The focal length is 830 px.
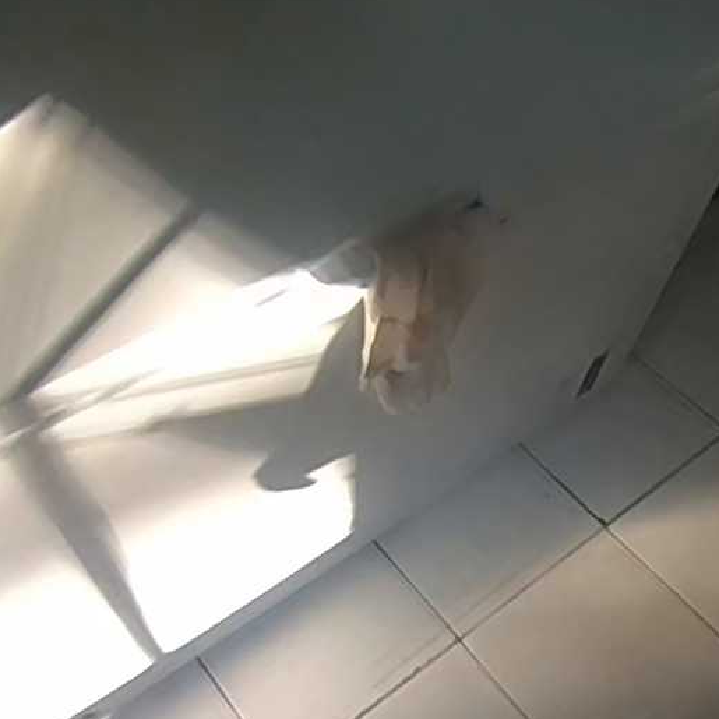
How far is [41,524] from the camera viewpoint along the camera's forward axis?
32.68 inches

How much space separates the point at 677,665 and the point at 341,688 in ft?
1.982

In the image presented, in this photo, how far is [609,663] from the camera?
4.754 ft

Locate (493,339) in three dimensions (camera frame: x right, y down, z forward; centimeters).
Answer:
(22.3, -2.3, 142.1)

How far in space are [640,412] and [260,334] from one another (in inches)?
45.41

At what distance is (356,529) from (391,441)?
0.165 meters

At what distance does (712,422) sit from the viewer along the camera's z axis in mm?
1823

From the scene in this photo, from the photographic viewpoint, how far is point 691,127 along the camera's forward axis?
1289 mm

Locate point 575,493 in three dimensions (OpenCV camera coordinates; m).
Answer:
(0.425, 0.275, 1.640)

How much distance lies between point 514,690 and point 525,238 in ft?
2.510

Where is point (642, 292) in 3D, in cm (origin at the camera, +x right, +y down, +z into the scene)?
(51.2, -11.0, 155.7)

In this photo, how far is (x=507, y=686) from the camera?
1.407m

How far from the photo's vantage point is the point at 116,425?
0.811 metres

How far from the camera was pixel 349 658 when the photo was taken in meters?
1.392

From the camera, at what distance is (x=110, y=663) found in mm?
1167

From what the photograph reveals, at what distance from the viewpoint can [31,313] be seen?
2.553 ft

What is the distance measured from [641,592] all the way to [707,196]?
0.714m
